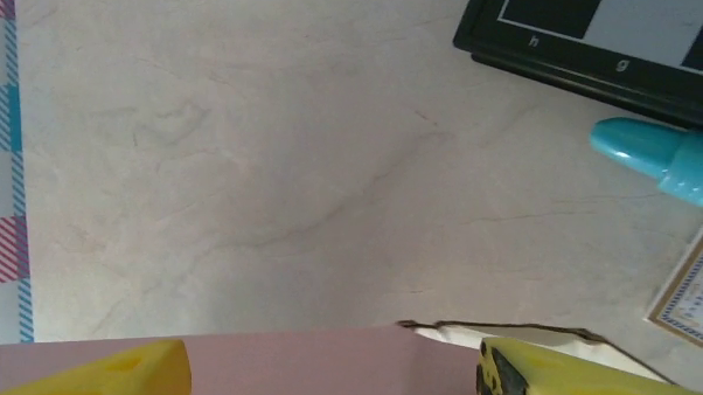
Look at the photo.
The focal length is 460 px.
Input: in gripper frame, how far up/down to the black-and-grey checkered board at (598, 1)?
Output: 5.8 cm up
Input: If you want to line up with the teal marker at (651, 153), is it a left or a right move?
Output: right
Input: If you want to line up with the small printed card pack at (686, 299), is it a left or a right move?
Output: right
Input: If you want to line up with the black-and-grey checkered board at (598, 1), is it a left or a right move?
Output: right
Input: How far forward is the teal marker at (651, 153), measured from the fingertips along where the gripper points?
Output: 12.9 cm
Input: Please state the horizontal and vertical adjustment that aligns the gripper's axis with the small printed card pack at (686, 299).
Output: 16.8 cm right; 6.8 cm down
